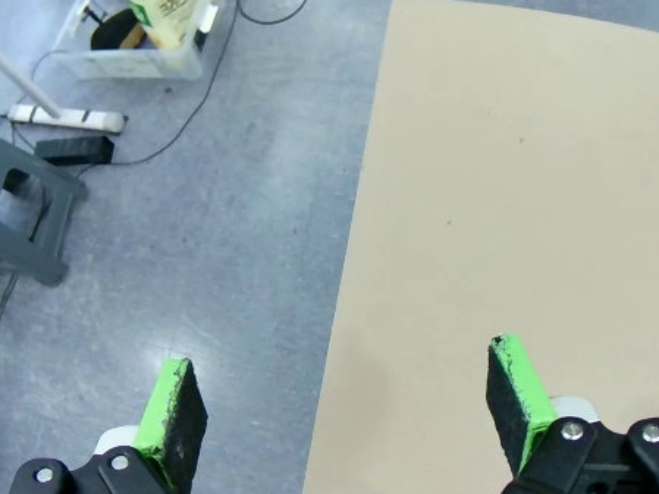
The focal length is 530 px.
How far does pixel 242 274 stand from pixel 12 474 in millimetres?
1042

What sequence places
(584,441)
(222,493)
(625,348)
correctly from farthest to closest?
(222,493)
(625,348)
(584,441)

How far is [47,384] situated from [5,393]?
0.665ft

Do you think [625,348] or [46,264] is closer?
[625,348]

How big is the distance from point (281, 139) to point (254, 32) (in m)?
0.431

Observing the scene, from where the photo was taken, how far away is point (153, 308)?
4.774 ft

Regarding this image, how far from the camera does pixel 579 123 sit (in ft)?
1.359

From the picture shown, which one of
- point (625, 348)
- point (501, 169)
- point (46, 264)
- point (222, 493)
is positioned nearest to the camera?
point (625, 348)

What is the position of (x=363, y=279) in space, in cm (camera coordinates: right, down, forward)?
(2.6, 2.5, 40.9)

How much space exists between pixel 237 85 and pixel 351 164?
0.473 meters

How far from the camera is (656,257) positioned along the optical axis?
0.373 metres

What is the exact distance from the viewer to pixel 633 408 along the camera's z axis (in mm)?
345

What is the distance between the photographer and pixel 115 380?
1.421 metres

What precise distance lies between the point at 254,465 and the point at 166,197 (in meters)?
0.808

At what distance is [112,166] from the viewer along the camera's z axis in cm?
161.6

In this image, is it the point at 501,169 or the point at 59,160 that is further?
the point at 59,160

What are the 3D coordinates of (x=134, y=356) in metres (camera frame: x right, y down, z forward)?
(-0.557, 0.316, 1.429)

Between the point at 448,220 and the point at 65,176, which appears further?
the point at 65,176

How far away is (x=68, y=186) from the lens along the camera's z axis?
156.0cm

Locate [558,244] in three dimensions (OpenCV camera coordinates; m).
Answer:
(0.179, -0.001, 0.390)

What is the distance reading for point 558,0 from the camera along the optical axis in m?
1.485

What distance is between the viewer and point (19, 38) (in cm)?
190.5

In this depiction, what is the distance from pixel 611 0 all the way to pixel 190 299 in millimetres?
1627
